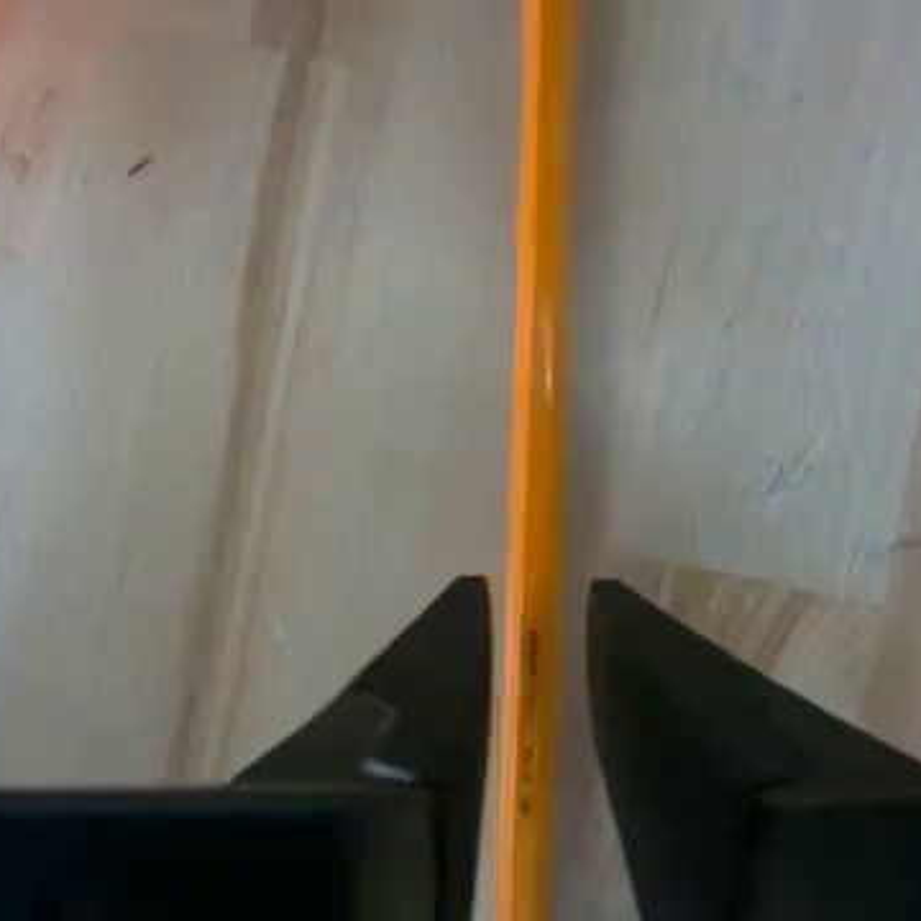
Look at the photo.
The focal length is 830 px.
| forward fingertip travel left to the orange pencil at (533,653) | 0.7cm |
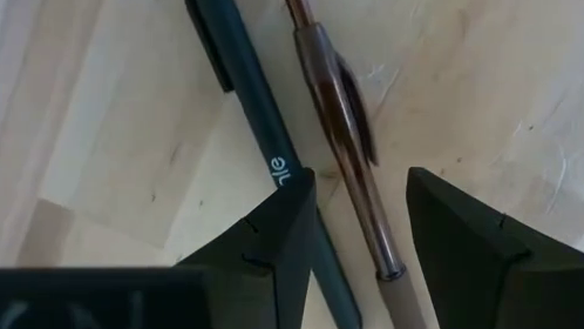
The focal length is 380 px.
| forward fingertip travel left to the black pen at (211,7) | 1.8cm |
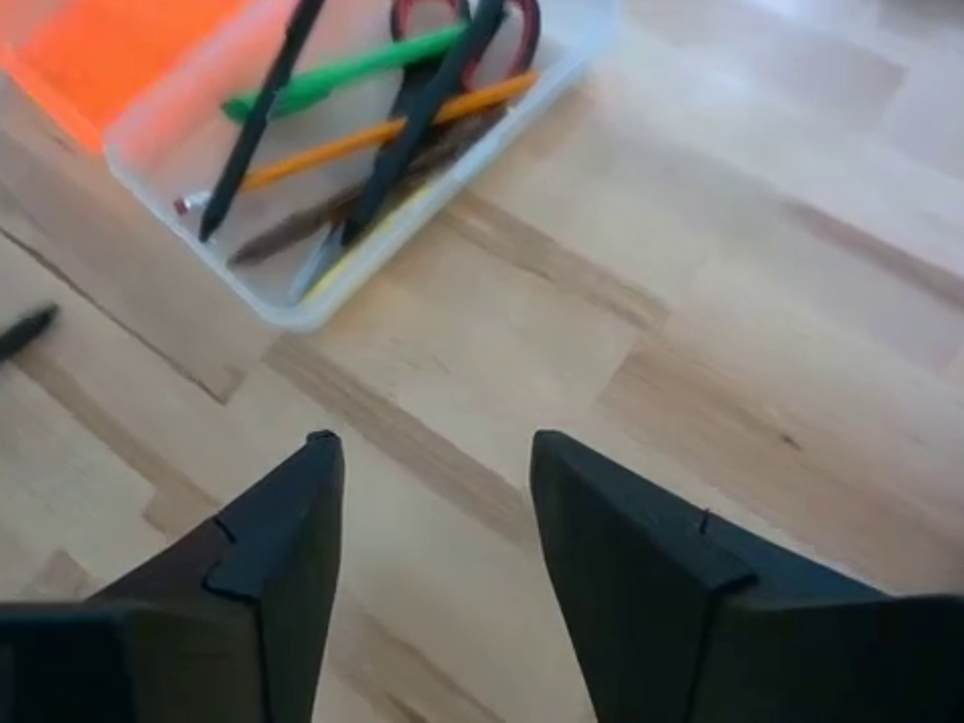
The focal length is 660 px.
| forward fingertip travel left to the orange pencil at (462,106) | 22.3cm |
